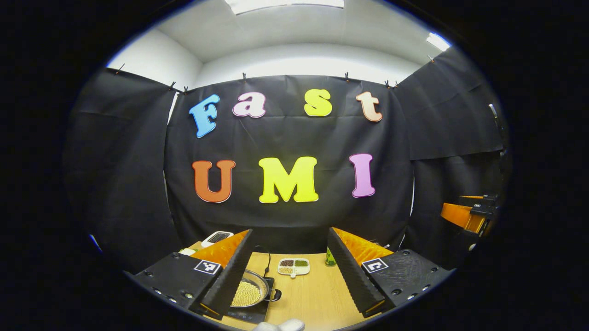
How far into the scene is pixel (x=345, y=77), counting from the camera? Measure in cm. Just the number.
99.1
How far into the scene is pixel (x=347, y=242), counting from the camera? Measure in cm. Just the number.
10.9
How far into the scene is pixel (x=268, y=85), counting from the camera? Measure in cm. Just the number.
92.7
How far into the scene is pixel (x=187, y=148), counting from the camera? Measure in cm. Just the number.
84.3
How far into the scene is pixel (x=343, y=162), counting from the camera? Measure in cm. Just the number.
88.4
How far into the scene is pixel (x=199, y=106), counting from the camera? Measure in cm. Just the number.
87.5
